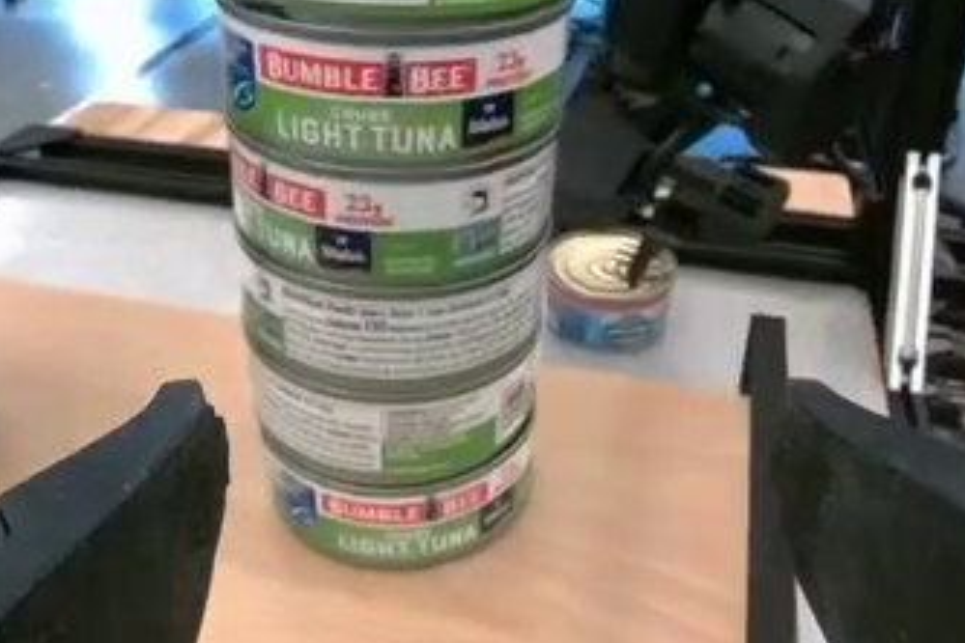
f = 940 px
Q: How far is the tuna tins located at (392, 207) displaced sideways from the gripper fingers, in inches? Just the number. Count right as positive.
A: -0.6
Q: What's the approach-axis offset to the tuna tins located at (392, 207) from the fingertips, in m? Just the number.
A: 0.106
